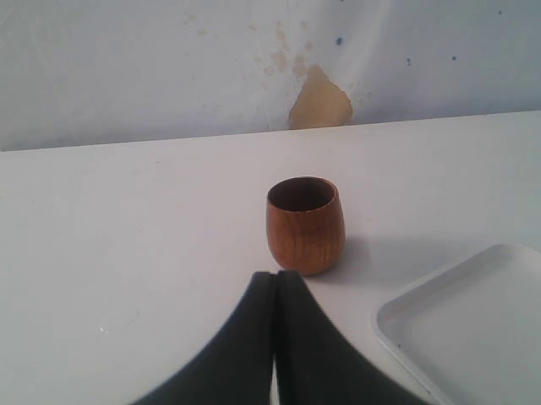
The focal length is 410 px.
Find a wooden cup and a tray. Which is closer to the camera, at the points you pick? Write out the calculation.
Wooden cup: at (306, 224), depth ~ 35.9 cm
Tray: at (473, 326), depth ~ 32.2 cm
Depths: 32.2 < 35.9
Closer: tray
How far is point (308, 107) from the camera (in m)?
0.716
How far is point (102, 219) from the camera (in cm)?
53.8
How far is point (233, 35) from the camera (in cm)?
66.2
